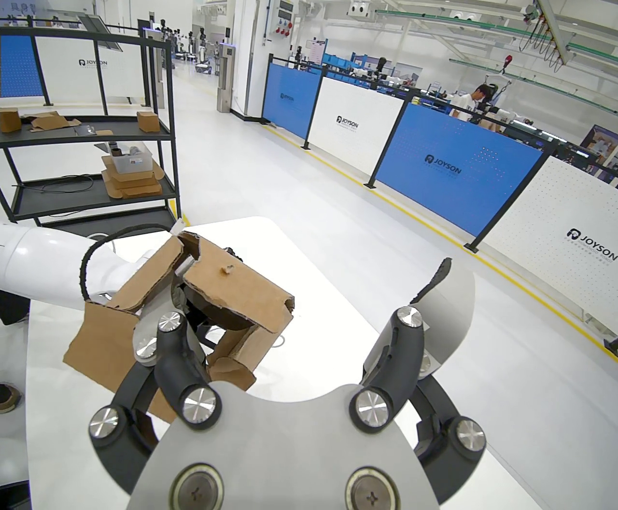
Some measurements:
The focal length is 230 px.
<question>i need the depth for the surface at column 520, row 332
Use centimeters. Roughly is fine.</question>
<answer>Maybe 160 centimeters.</answer>
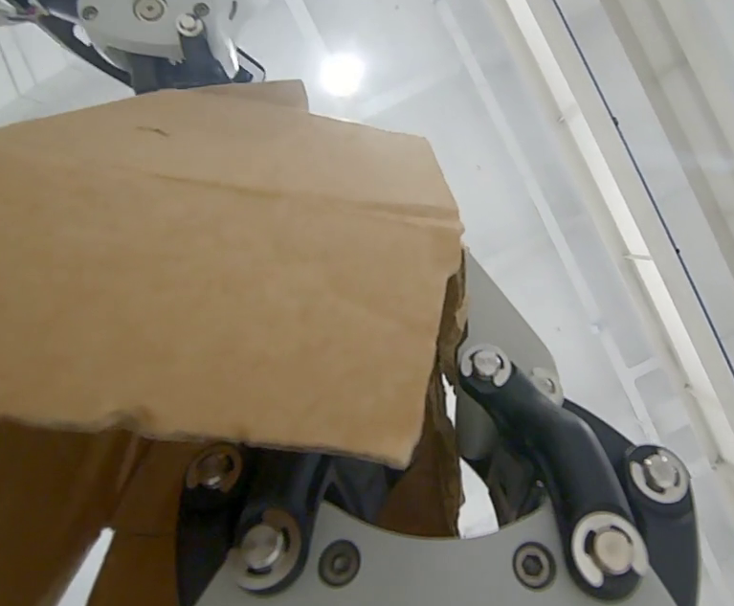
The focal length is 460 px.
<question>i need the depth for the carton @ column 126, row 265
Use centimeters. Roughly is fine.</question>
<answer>Maybe 7 centimeters.</answer>
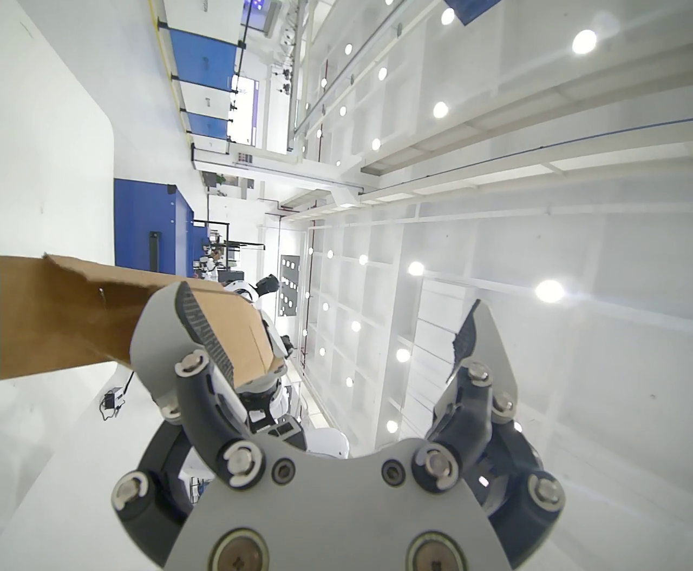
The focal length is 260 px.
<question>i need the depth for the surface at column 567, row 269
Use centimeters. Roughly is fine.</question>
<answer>Maybe 423 centimeters.</answer>
